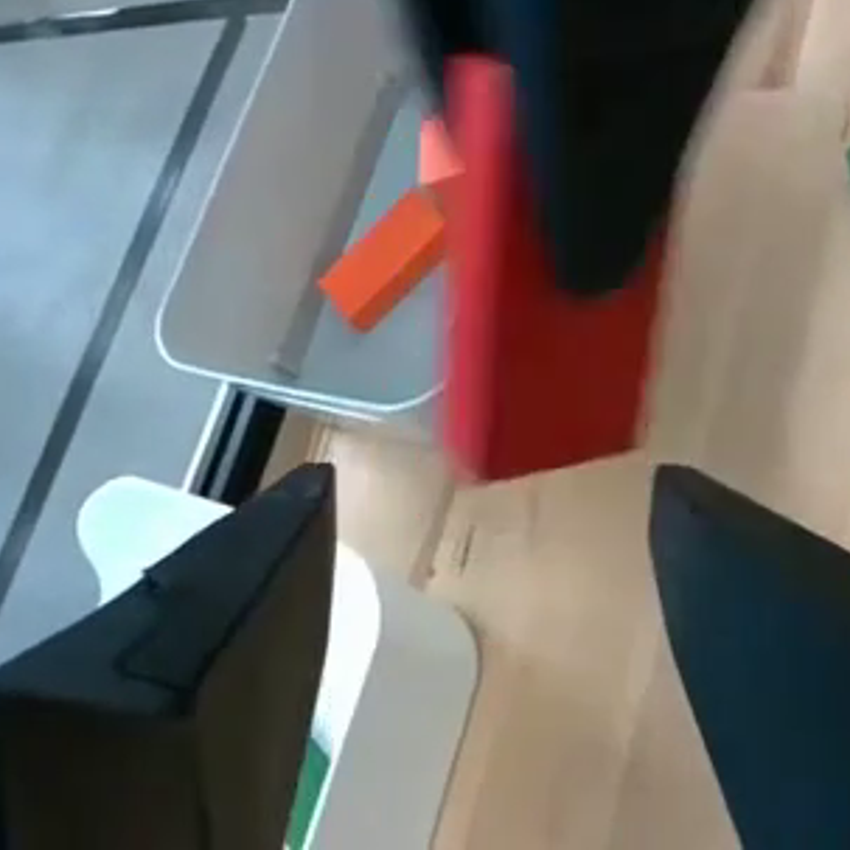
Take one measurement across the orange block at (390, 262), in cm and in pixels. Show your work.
Real size ≈ 3.2 cm
Edges: (364, 236), (414, 286)
Size in pixels = √((414 − 364)² + (286 − 236)²) = 71 px
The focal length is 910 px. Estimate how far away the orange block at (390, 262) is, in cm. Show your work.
Distance = focal length × real size ÷ size in pixels = 910 × 3.2 ÷ 71 = 41.0 cm
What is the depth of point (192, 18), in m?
2.12
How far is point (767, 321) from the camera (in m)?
0.31
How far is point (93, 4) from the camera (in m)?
2.38
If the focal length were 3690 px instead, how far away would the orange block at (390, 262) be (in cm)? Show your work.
Distance = focal length × real size ÷ size in pixels = 3690 × 3.2 ÷ 71 = 166.3 cm
